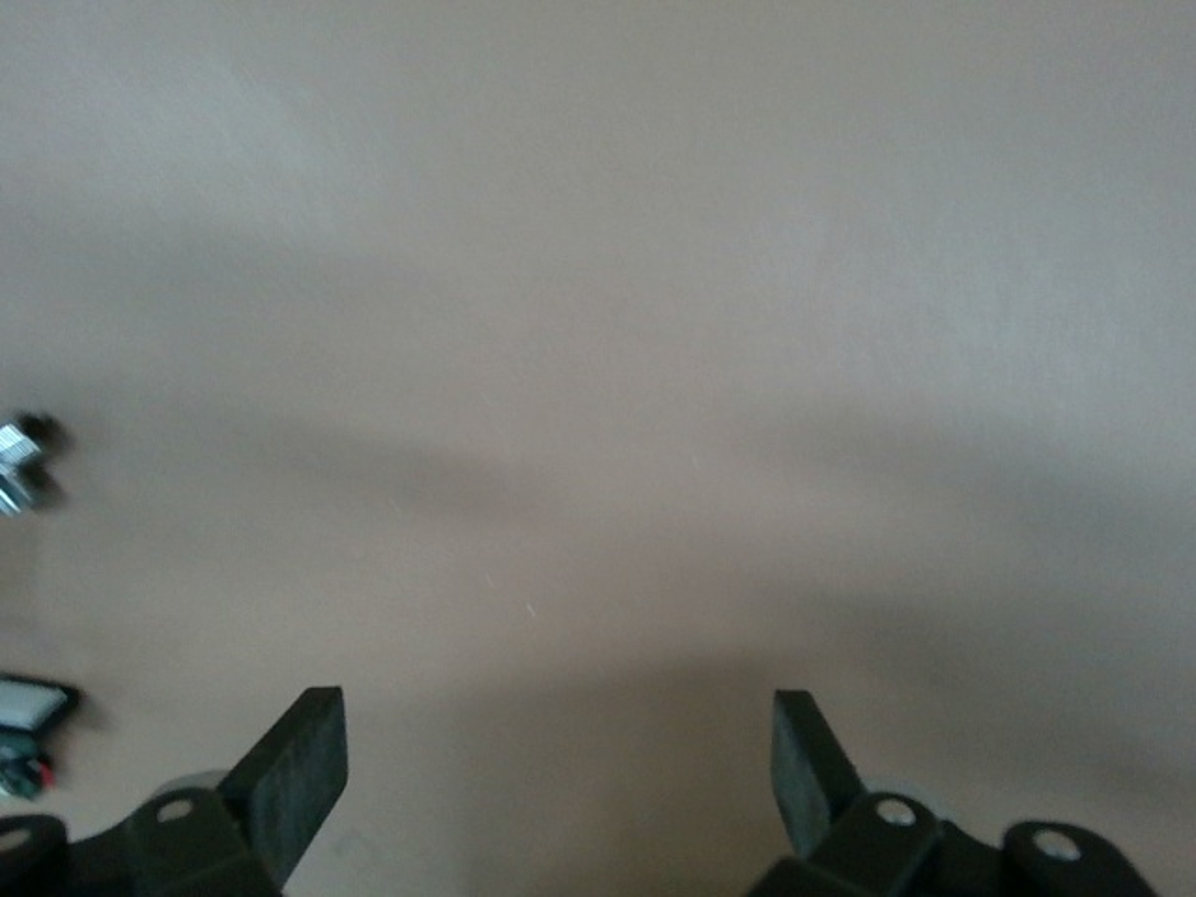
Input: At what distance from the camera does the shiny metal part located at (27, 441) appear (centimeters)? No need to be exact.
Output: 33 centimetres.
